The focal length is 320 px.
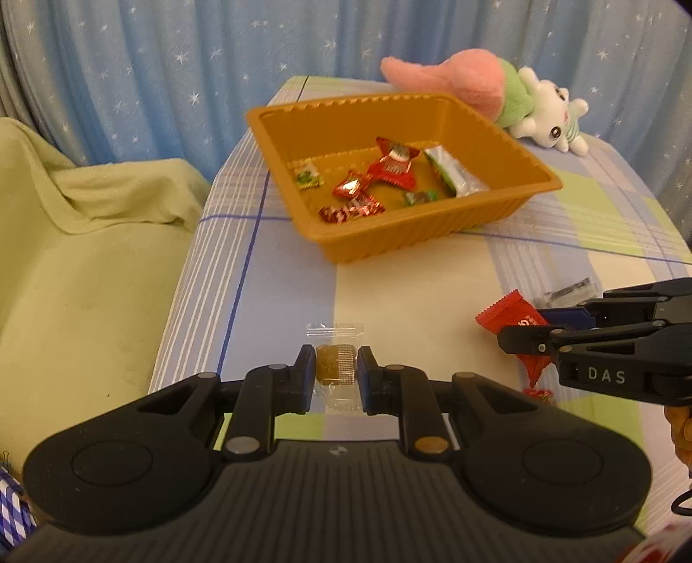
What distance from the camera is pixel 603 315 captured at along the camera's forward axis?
0.16 m

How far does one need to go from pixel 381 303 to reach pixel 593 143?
0.70 m

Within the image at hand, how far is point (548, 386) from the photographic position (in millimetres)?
207

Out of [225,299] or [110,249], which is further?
[110,249]

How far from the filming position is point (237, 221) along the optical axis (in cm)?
29.8

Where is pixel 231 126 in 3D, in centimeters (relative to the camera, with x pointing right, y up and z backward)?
(-27.4, 37.6, -73.0)

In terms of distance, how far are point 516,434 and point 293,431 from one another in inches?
6.28

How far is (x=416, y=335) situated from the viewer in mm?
234

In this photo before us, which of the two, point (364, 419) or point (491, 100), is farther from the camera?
point (491, 100)

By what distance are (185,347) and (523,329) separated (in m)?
0.23

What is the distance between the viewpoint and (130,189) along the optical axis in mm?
676

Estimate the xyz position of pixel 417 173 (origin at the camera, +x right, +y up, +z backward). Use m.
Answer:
(0.090, 0.117, -0.353)

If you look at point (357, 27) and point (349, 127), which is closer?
point (349, 127)

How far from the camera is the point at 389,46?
56.1 cm

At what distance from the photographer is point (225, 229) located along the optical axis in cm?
29.1

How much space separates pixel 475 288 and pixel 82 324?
31.08 inches

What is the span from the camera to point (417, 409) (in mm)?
75
